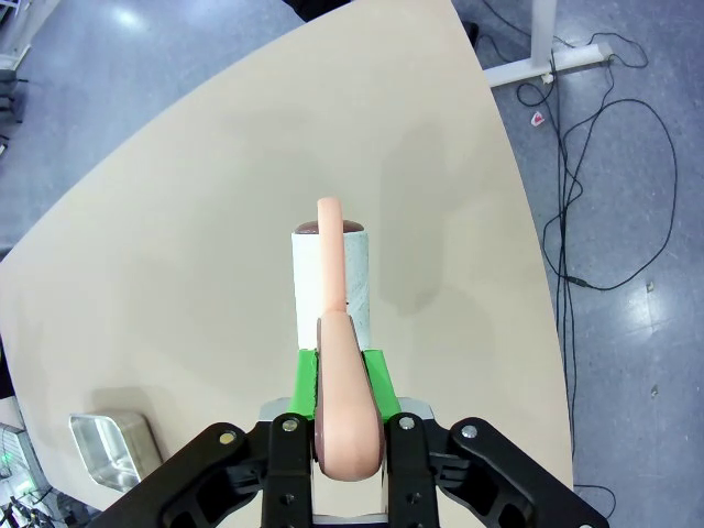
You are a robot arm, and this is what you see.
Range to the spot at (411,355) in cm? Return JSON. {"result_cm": 33.1}
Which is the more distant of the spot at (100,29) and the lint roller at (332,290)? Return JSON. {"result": "spot at (100,29)"}
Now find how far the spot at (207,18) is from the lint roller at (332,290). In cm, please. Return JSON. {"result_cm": 187.1}
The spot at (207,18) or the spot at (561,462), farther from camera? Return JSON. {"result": "spot at (207,18)"}
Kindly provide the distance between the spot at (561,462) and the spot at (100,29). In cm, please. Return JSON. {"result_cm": 290.2}
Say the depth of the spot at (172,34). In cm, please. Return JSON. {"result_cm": 156.7}
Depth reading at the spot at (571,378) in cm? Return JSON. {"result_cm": 106.0}
